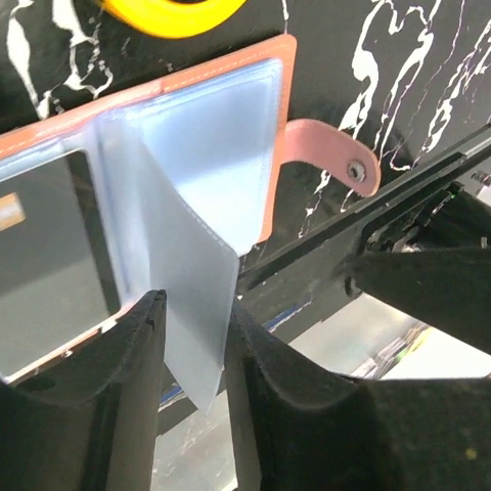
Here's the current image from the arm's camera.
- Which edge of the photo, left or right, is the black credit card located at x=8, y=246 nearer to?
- Left
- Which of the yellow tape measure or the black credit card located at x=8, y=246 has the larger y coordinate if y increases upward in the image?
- The yellow tape measure
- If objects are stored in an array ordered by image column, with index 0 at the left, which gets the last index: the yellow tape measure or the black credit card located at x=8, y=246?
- The yellow tape measure
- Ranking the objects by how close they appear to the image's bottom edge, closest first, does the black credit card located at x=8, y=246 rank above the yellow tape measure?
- Yes
